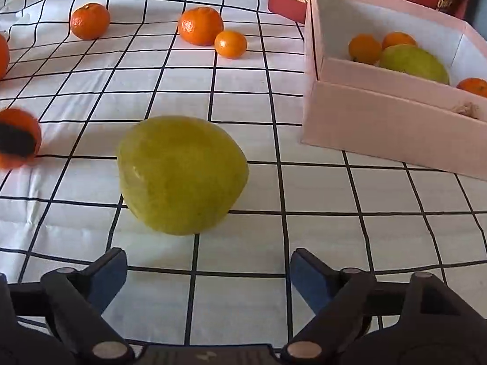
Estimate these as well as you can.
(1) If this photo were flipped horizontally, which side would the pink box located at (359, 108) be on, right or left?
Solution: Left.
(2) To tow the pink box located at (359, 108) toward the nearer side edge of the picture, do you pull it left?
Solution: No.
